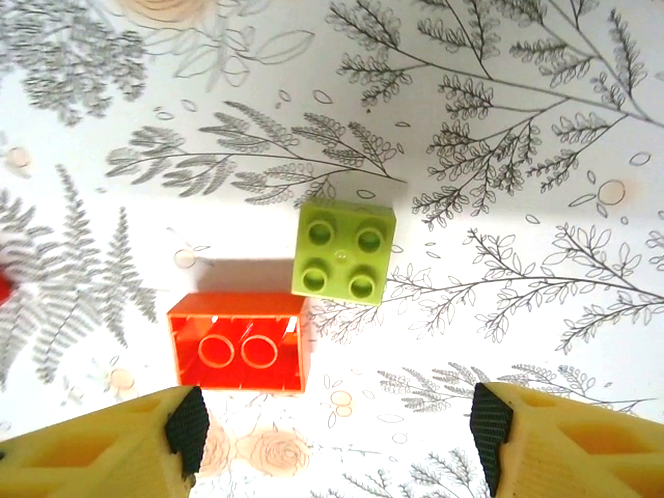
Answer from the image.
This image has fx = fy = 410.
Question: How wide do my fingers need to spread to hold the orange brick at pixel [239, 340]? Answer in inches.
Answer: about 1.9 inches

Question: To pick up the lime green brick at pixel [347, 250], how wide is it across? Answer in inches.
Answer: about 1.2 inches

